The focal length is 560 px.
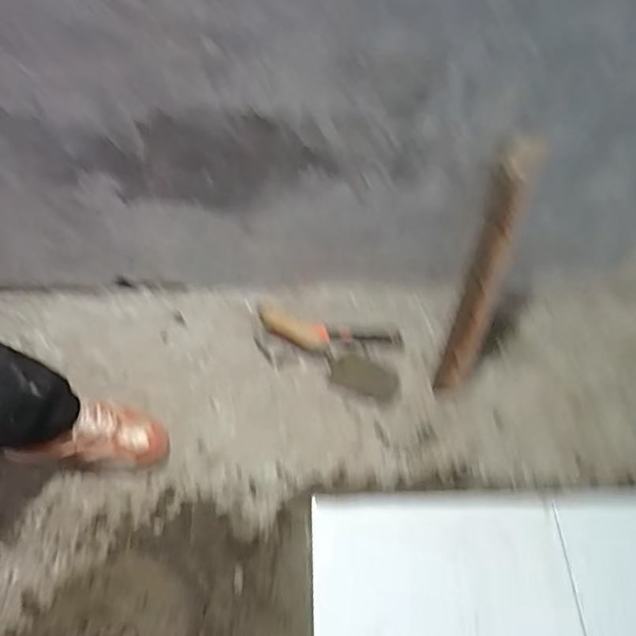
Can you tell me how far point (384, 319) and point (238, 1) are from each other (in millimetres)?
651

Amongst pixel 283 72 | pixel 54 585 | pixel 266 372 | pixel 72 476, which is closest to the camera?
pixel 283 72

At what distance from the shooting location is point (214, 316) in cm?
111.8

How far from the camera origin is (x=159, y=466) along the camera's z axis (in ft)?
3.183

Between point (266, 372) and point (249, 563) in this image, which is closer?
point (249, 563)

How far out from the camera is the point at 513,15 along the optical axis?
715 mm

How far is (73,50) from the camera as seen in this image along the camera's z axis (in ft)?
2.352

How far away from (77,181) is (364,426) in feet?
2.106

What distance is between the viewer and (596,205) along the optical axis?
97.6 centimetres

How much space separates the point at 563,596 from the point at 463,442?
0.285 meters

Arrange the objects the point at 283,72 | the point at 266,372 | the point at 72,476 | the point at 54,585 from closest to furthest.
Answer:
the point at 283,72
the point at 54,585
the point at 72,476
the point at 266,372

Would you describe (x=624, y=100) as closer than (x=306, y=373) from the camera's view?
Yes

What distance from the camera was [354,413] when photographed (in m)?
1.039

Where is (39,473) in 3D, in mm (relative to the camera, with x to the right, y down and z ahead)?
(-473, 263, 951)

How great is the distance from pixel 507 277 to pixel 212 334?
586 mm

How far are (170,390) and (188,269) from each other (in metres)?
0.232

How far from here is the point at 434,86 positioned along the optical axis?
79.3cm

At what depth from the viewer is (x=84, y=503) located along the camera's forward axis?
930mm

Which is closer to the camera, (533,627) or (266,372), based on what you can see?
(533,627)

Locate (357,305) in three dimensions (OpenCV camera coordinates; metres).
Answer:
(0.081, -0.025, 1.142)

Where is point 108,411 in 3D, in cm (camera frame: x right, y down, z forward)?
(-35.1, 15.7, 94.1)

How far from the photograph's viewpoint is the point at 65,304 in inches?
45.21

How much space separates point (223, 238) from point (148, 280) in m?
0.217
